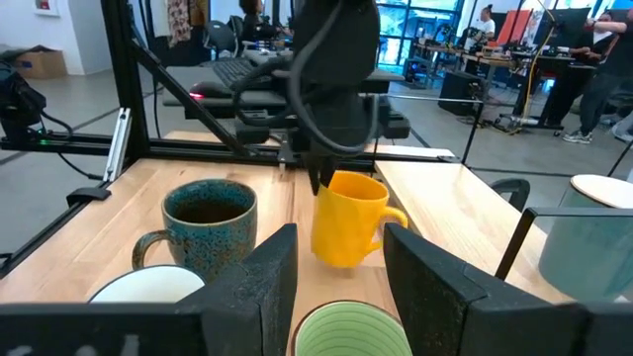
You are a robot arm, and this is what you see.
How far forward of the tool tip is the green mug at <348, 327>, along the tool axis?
The remaining forward travel before the fingers are even with the green mug at <348, 327> is 100 mm.
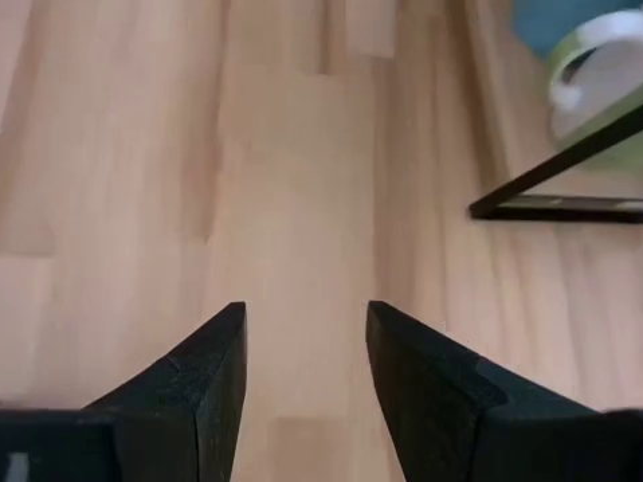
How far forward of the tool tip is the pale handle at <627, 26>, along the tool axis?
The remaining forward travel before the fingers are even with the pale handle at <627, 26> is 139 mm.
